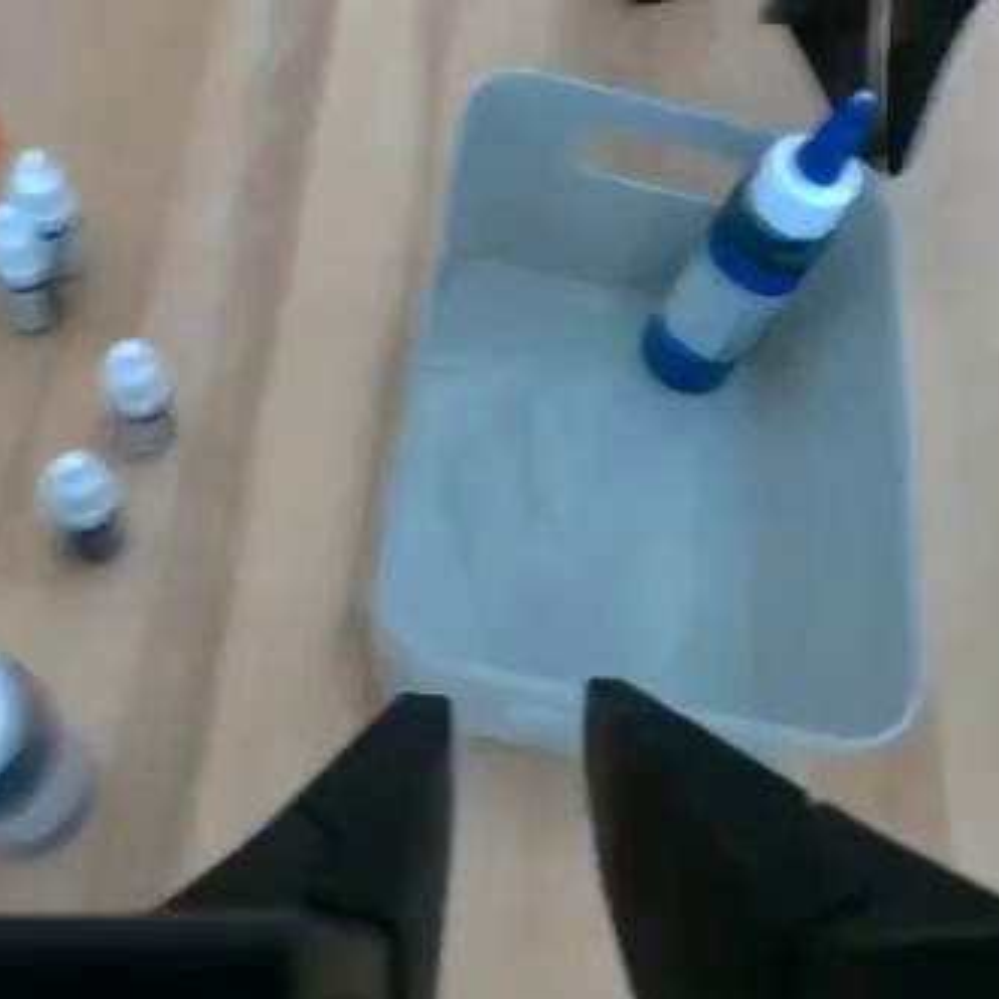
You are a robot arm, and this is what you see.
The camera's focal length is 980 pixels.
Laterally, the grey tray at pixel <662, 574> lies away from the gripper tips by three inches to the right.
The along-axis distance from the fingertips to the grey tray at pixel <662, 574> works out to eight inches.
